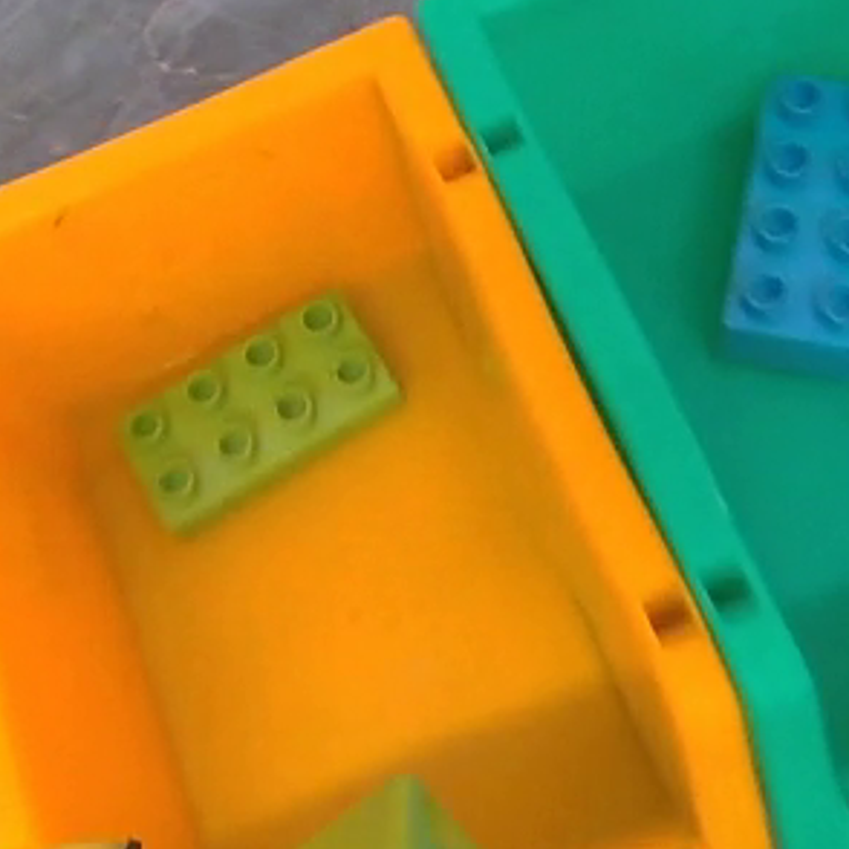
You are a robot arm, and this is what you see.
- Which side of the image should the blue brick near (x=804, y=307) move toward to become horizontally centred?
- left
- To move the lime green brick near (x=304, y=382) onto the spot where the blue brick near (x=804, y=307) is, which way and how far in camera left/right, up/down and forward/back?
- right: 10.9 cm, up: 1.4 cm, back: 2.3 cm
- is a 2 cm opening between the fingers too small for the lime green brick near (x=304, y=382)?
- yes
